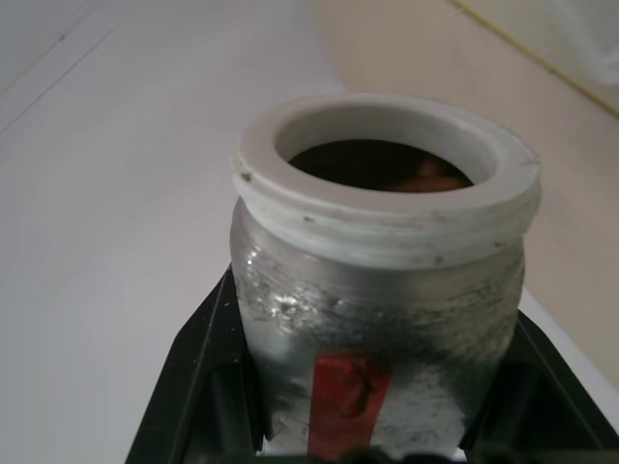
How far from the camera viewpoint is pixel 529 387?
62 millimetres

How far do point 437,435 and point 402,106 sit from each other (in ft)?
0.181

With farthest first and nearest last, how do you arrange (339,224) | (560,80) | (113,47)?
(113,47) → (560,80) → (339,224)

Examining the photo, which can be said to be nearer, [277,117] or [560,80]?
[277,117]

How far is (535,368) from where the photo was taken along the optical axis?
61 millimetres

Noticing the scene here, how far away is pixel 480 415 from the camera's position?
66 mm

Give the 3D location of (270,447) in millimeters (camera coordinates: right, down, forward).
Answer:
(-8, 40, 71)

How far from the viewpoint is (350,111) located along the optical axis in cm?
6.4

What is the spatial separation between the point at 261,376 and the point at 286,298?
0.056ft

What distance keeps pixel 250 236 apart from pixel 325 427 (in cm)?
3.3

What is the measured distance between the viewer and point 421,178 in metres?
0.068

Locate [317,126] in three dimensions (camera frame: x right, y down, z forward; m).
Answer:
(0.001, -0.018, 0.064)

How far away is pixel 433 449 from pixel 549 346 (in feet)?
0.088

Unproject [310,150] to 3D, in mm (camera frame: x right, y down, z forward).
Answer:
(0, -14, 66)

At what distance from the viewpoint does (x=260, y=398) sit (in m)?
0.066

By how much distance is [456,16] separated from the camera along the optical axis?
0.761ft

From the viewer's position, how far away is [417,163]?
0.222 feet

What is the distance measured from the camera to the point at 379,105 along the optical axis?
0.063m

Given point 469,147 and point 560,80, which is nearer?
point 469,147

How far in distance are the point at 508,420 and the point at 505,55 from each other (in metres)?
0.215

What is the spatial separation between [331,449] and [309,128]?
0.054 meters

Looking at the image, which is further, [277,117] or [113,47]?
[113,47]

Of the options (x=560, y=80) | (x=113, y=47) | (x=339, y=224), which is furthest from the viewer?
(x=113, y=47)
